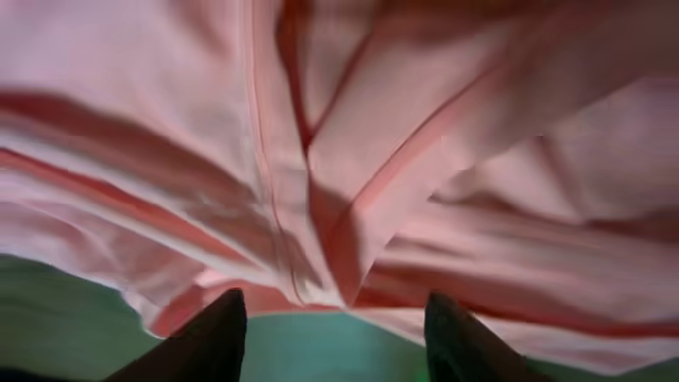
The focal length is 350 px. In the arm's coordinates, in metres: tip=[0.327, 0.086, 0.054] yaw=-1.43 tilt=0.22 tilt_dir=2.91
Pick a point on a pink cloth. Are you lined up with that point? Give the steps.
Pink cloth: pixel (359, 154)
Spot straight below the gripper: (347, 202)
Gap right in the picture ≈ 0.004 m
Gap up in the picture ≈ 0.023 m
Picture right, in the arm's axes = (cos(yaw), sin(yaw)) = (cos(-1.43), sin(-1.43)) = (0.140, -0.990)
Picture up, in the arm's axes = (-sin(yaw), cos(yaw)) = (0.990, 0.140)
Move = gap right × picture right + gap up × picture up = 0.004 × (0.140, -0.990) + 0.023 × (0.990, 0.140) = (0.023, -0.001) m
Target = tip + move = (0.327, 0.086) + (0.023, -0.001) = (0.350, 0.085) m
Length of the move = √(0.023² + (-0.001)²) = 0.023 m
Lined up (within 0.02 m)? 0.023 ≥ 0.02, so no
